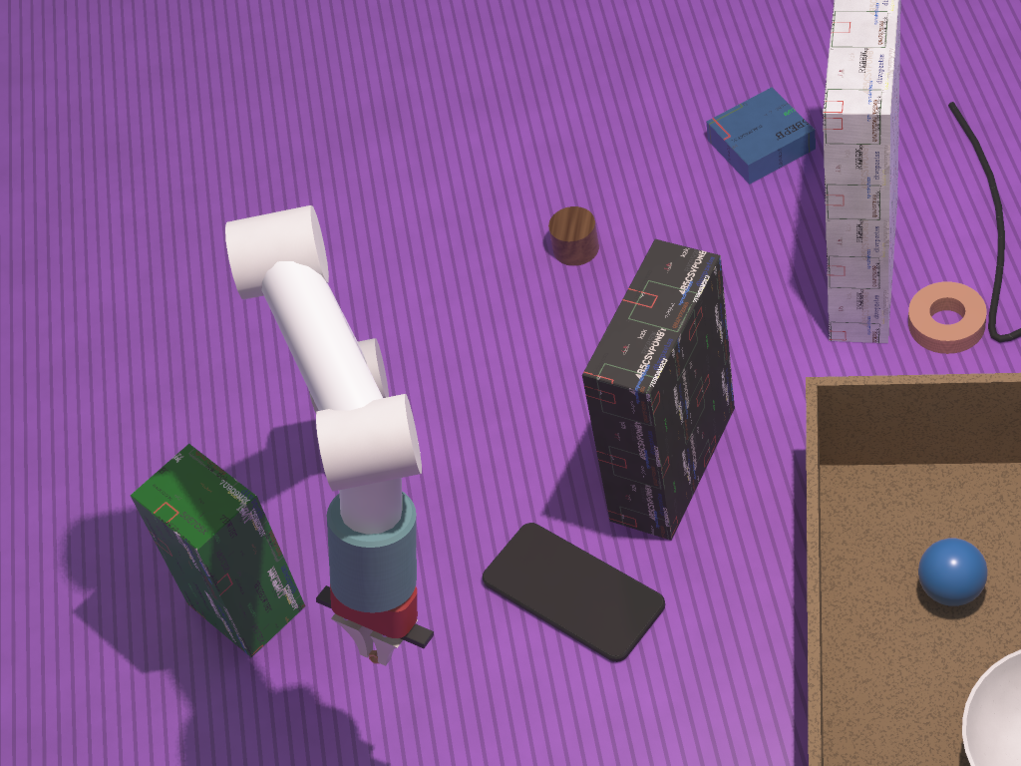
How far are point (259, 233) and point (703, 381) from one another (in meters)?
0.445

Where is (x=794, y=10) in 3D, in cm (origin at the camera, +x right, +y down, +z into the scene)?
(30.1, -39.5, 209.3)

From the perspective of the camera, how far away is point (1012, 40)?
2020 mm

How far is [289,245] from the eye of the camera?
1.407m

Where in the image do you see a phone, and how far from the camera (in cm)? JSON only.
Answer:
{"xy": [574, 591], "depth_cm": 168.8}

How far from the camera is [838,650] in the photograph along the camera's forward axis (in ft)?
5.326

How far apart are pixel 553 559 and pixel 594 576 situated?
41mm

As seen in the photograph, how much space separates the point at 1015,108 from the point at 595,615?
70.1 cm

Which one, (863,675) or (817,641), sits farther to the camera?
(863,675)

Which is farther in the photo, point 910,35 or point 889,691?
point 910,35

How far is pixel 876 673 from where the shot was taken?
1.606 m

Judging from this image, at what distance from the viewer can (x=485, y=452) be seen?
180.1 cm

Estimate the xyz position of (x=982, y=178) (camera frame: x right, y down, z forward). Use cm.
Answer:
(45.8, -19.9, 191.4)

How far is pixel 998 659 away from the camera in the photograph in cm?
159.8

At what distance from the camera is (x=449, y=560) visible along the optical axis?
1.736 meters

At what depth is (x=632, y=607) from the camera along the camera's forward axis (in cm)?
167.0

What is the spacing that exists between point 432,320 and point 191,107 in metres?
0.428
